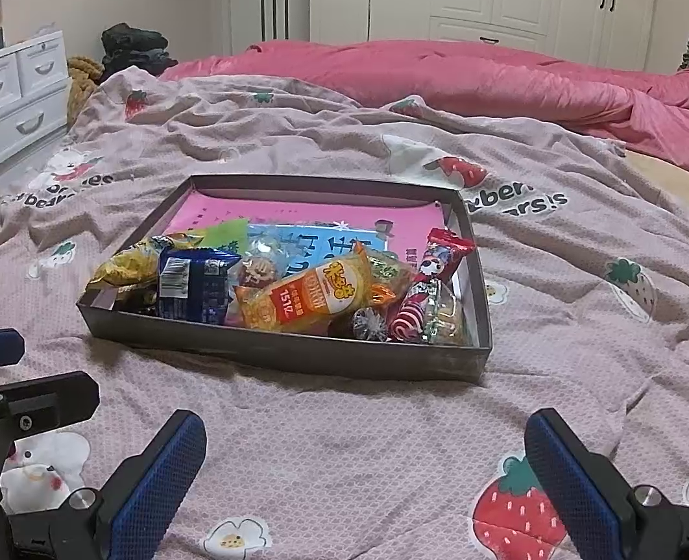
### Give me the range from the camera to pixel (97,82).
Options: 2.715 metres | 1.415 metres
1.415 metres

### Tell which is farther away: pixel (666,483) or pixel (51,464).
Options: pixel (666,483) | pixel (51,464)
pixel (51,464)

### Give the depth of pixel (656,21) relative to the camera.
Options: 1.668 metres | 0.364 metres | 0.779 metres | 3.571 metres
1.668 metres

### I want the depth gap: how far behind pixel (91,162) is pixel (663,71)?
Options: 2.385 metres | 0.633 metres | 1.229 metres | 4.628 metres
1.229 metres

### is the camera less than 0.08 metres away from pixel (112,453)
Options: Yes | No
No

